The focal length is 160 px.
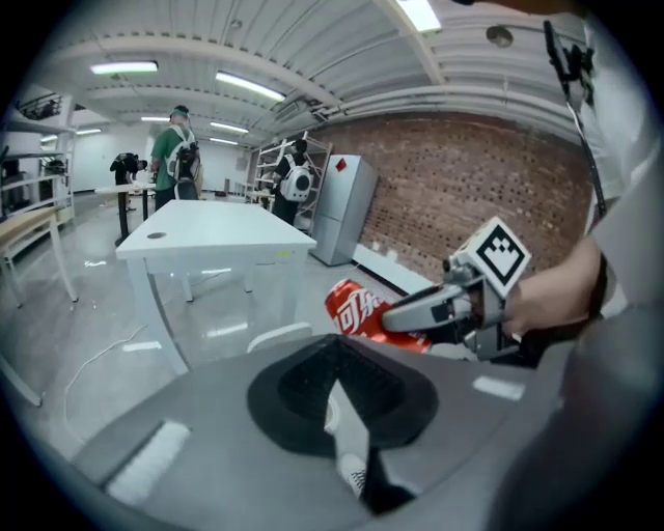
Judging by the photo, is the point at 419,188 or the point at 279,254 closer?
the point at 279,254

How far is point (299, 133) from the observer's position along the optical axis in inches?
127.05

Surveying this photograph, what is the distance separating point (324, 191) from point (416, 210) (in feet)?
3.868

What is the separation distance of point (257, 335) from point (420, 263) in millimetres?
1752

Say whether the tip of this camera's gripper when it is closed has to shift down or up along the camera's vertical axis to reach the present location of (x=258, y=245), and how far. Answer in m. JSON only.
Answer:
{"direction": "up", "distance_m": 0.093}

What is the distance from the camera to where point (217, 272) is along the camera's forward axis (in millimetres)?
1327

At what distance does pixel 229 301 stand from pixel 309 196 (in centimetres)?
251.4

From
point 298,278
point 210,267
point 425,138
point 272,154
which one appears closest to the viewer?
point 210,267

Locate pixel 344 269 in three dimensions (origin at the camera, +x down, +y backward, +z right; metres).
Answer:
(0.145, -2.160, 0.156)

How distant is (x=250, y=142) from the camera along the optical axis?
4.500 m

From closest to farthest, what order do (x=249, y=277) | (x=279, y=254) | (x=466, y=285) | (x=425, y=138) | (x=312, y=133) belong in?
1. (x=466, y=285)
2. (x=279, y=254)
3. (x=249, y=277)
4. (x=425, y=138)
5. (x=312, y=133)

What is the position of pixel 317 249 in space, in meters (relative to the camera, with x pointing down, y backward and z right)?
(-0.130, -2.163, -0.219)

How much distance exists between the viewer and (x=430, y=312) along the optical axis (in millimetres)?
159

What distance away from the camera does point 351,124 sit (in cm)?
221.8

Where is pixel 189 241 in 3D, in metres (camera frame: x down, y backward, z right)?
(-0.047, -0.328, -0.383)

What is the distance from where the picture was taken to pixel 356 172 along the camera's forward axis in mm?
1625

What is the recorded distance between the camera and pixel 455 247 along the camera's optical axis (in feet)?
4.597

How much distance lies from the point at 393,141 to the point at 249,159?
5.819 m

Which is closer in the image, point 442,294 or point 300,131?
point 442,294

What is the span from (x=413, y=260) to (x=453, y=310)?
5.883ft

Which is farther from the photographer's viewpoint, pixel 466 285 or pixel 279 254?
pixel 279 254

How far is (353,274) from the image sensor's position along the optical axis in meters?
2.078

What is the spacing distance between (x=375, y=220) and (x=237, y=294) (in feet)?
6.045

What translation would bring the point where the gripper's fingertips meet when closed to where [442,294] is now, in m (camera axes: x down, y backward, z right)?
(-0.012, -0.049, 0.119)

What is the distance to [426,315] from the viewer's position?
0.160 metres

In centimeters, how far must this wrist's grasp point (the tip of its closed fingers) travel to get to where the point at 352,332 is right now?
9.4

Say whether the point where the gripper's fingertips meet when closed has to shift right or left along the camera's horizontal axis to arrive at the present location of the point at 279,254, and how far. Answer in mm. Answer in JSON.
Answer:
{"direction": "left", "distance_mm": 181}
